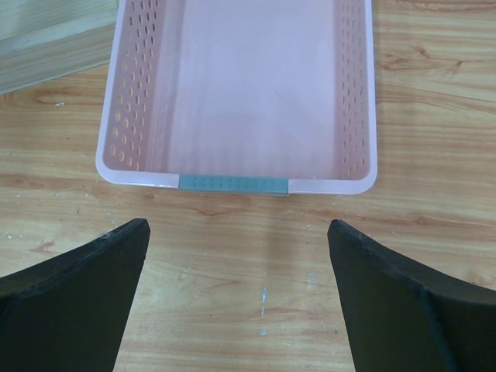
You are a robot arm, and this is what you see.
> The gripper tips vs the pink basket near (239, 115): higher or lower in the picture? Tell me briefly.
The gripper tips are lower in the picture.
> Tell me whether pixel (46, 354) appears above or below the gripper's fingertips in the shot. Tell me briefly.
In the shot, pixel (46, 354) is below the gripper's fingertips.
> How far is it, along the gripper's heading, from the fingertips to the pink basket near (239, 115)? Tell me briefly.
Approximately 19.2 cm.
